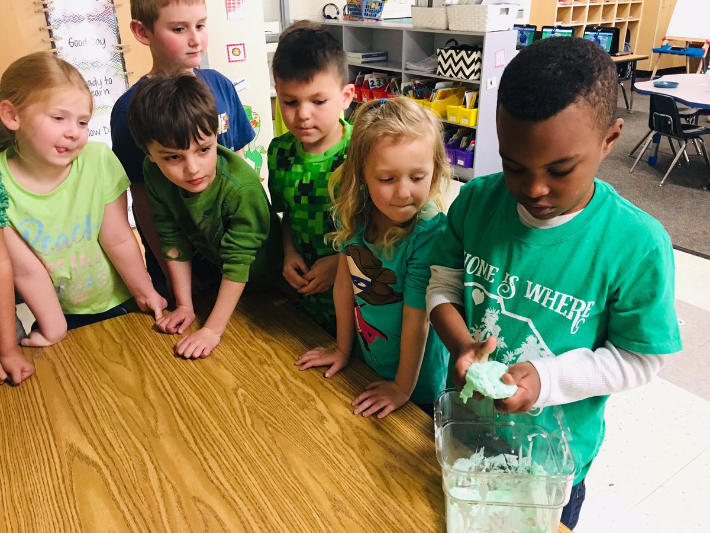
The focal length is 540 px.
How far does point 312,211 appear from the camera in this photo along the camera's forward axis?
1359 millimetres

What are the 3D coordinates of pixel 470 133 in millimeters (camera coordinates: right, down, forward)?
(1080, -1240, 5078)

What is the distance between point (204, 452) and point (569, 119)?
2.57 ft

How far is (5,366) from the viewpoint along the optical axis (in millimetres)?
1162

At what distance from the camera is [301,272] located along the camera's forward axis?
139cm

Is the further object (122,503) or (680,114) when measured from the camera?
(680,114)

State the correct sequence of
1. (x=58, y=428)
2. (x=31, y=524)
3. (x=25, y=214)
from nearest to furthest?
1. (x=31, y=524)
2. (x=58, y=428)
3. (x=25, y=214)

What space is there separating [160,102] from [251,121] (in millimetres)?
3070

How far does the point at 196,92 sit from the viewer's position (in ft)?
3.91

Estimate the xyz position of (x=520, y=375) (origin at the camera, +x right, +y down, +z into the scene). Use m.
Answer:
(0.24, 0.16, 0.78)

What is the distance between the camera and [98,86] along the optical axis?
3.50 m

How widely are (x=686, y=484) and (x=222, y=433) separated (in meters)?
1.80

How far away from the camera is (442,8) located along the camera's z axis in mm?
4684

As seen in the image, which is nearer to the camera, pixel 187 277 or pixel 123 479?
pixel 123 479

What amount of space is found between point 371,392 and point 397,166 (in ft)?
1.44

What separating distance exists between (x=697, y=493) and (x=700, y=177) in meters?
4.13

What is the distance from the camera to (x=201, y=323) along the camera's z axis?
135cm

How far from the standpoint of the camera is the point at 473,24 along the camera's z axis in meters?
4.48

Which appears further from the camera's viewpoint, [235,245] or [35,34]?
[35,34]

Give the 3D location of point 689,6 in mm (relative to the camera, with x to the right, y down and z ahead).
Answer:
(5244, -4075, 8523)

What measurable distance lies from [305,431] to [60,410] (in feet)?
1.62

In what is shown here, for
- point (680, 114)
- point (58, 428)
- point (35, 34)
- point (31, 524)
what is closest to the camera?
point (31, 524)

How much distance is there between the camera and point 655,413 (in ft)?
7.51
